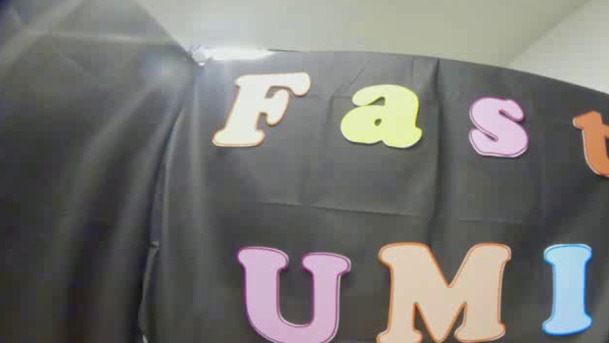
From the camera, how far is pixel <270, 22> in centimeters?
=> 225.6 centimetres
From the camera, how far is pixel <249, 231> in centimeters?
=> 91.0 centimetres
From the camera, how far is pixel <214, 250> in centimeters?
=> 90.8 centimetres
